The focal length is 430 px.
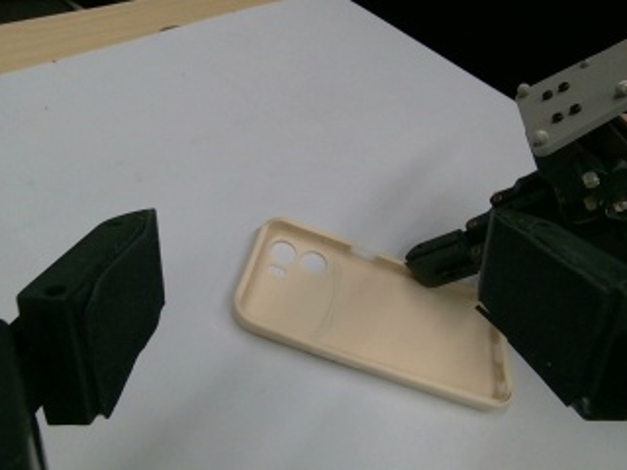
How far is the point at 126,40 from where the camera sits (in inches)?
16.03

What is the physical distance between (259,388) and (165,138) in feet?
0.640

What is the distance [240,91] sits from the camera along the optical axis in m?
0.373

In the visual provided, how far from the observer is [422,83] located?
18.78 inches

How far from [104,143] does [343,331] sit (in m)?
0.207

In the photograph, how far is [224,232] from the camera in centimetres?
27.3

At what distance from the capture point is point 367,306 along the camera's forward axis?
269 mm

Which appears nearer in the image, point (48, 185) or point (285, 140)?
point (48, 185)

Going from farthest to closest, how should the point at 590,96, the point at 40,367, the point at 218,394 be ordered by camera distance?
the point at 218,394 > the point at 590,96 > the point at 40,367

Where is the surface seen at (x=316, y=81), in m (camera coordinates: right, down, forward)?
(0.002, -0.151, 0.417)

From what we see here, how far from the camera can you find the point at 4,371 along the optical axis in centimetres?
5.6

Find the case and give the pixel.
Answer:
(371, 318)

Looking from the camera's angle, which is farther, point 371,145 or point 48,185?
point 371,145

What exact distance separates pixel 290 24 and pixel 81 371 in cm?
48.6

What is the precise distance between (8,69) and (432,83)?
1.351 ft

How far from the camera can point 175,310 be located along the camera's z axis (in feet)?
0.755

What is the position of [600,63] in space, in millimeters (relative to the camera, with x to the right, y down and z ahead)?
(127, -76, 192)

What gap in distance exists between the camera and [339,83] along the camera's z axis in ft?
1.403
